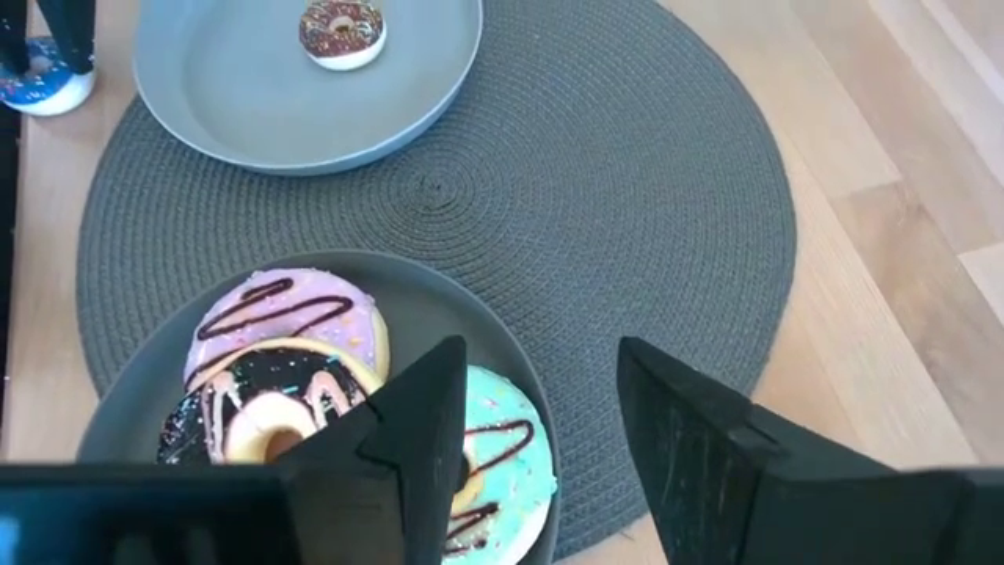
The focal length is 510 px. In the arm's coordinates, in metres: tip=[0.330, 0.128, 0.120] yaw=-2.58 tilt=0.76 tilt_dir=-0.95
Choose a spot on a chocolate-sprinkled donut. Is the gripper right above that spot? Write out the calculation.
Chocolate-sprinkled donut: at (259, 416)
Going straight down, the gripper lands at: (541, 425)
Offset right in the image ≈ -0.093 m
Offset up in the image ≈ 0.000 m
Image right, in the arm's axes = (cos(yaw), sin(yaw)) = (cos(-2.58), sin(-2.58)) = (-0.846, -0.533)
Image up, in the arm's axes = (-sin(yaw), cos(yaw)) = (0.533, -0.846)
Move = offset right × image right + offset up × image up = -0.093 × (-0.846, -0.533) + 0.000 × (0.533, -0.846) = (0.079, 0.050) m
Goal = tip + move = (0.330, 0.128) + (0.079, 0.050) = (0.409, 0.178) m
Length of the move = √(0.079² + 0.050²) = 0.093 m
Lined up (within 0.02 m)? 0.093 ≥ 0.02, so no
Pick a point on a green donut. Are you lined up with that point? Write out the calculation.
Green donut: at (509, 455)
Going straight down, the gripper lands at: (541, 425)
Offset right in the image ≈ -0.011 m
Offset up in the image ≈ -0.011 m
Image right, in the arm's axes = (cos(yaw), sin(yaw)) = (cos(-2.58), sin(-2.58)) = (-0.846, -0.533)
Image up, in the arm's axes = (-sin(yaw), cos(yaw)) = (0.533, -0.846)
Move = offset right × image right + offset up × image up = -0.011 × (-0.846, -0.533) + (-0.011) × (0.533, -0.846) = (0.003, 0.015) m
Goal = tip + move = (0.330, 0.128) + (0.003, 0.015) = (0.333, 0.143) m
Length of the move = √(0.003² + 0.015²) = 0.015 m
Lined up (within 0.02 m)? 0.015 < 0.02, so yes
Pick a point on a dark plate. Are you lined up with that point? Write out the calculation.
Dark plate: at (126, 391)
Going straight down, the gripper lands at: (541, 425)
Offset right in the image ≈ -0.173 m
Offset up in the image ≈ 0.014 m
Image right, in the arm's axes = (cos(yaw), sin(yaw)) = (cos(-2.58), sin(-2.58)) = (-0.846, -0.533)
Image up, in the arm's axes = (-sin(yaw), cos(yaw)) = (0.533, -0.846)
Move = offset right × image right + offset up × image up = -0.173 × (-0.846, -0.533) + 0.014 × (0.533, -0.846) = (0.154, 0.080) m
Goal = tip + move = (0.330, 0.128) + (0.154, 0.080) = (0.484, 0.208) m
Length of the move = √(0.154² + 0.080²) = 0.174 m
Lined up (within 0.02 m)? 0.174 ≥ 0.02, so no
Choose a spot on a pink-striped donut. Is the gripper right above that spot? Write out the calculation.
Pink-striped donut: at (289, 320)
Going straight down, the gripper lands at: (541, 425)
Offset right in the image ≈ -0.101 m
Offset up in the image ≈ 0.041 m
Image right, in the arm's axes = (cos(yaw), sin(yaw)) = (cos(-2.58), sin(-2.58)) = (-0.846, -0.533)
Image up, in the arm's axes = (-sin(yaw), cos(yaw)) = (0.533, -0.846)
Move = offset right × image right + offset up × image up = -0.101 × (-0.846, -0.533) + 0.041 × (0.533, -0.846) = (0.107, 0.019) m
Goal = tip + move = (0.330, 0.128) + (0.107, 0.019) = (0.437, 0.147) m
Length of the move = √(0.107² + 0.019²) = 0.109 m
Lined up (within 0.02 m)? 0.109 ≥ 0.02, so no
